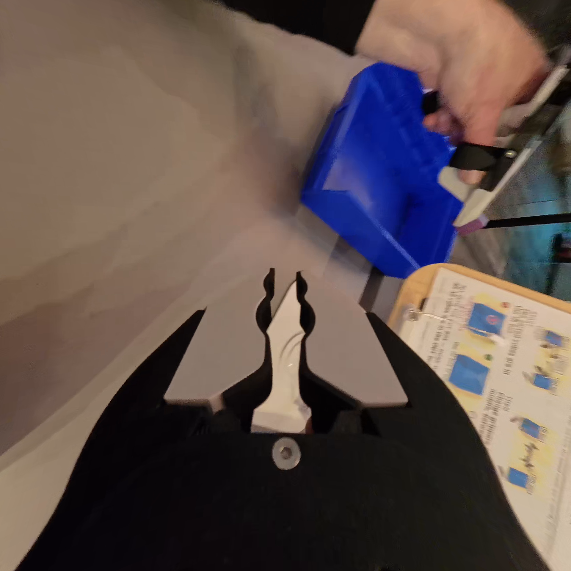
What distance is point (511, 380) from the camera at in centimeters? 23 cm
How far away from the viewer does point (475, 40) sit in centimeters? 19 cm
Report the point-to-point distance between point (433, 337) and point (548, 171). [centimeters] 620 cm
